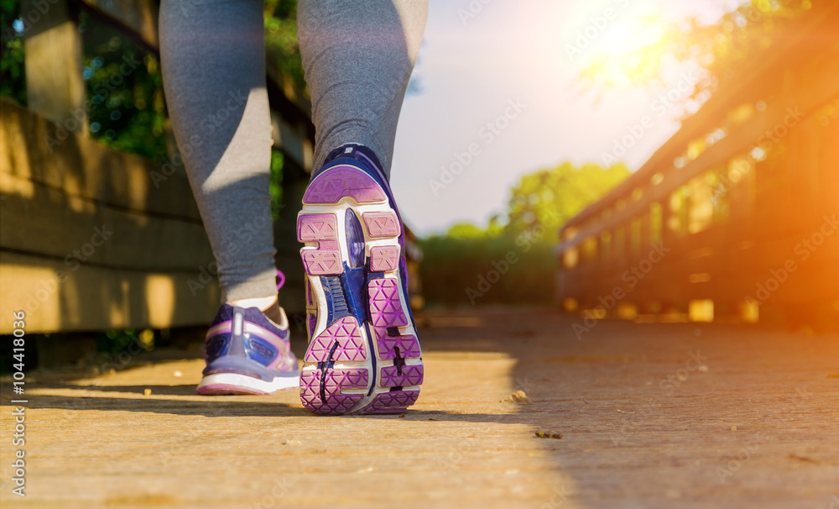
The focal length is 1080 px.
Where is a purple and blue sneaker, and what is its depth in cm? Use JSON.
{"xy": [355, 291], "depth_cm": 107.6}
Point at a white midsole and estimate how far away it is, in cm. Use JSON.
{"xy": [250, 381], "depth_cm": 111.9}
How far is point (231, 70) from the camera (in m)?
1.14
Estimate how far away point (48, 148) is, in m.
1.23
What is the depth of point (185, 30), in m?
1.14
